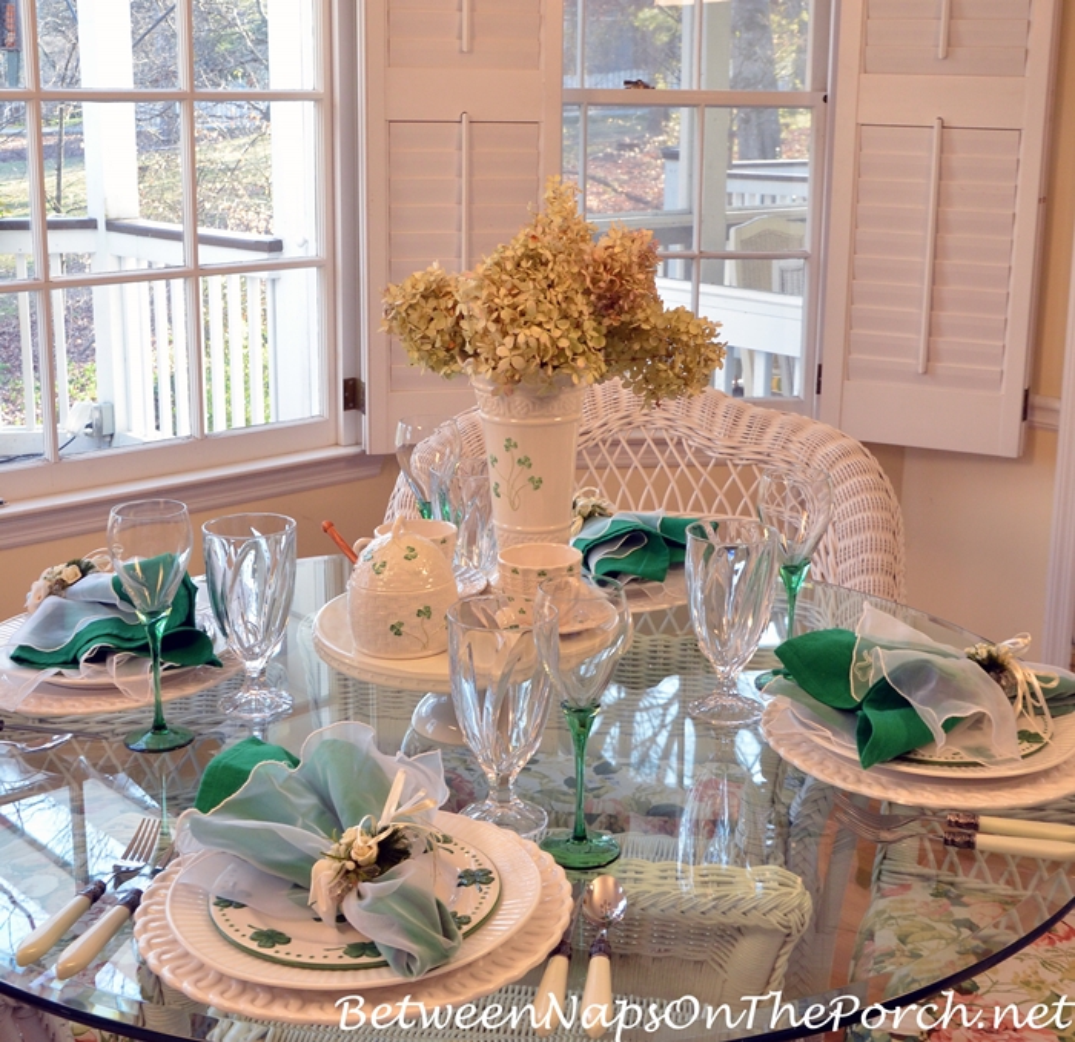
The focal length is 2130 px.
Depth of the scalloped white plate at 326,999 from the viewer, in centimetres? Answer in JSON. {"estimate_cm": 143.9}
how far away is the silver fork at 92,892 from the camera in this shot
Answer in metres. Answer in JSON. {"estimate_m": 1.598}
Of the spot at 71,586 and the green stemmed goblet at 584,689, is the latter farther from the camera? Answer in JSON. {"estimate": false}
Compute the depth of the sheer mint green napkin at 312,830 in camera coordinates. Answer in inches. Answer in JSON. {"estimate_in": 61.5}
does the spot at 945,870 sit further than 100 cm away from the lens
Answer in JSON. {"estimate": true}
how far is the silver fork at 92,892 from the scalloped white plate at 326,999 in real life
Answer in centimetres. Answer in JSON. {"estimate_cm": 25.2}
